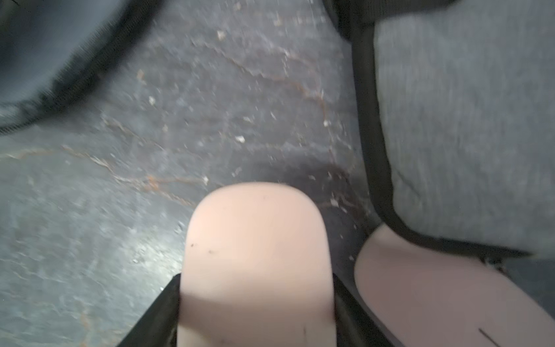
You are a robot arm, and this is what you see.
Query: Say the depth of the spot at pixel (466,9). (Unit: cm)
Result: 12.2 centimeters
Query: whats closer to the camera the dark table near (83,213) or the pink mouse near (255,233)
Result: the pink mouse
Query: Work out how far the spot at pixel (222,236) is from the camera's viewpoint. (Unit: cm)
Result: 8.2 centimeters
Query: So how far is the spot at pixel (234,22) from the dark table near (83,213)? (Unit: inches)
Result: 6.6 inches
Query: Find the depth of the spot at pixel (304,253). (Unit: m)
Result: 0.084 meters
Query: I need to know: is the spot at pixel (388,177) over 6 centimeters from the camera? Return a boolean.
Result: true
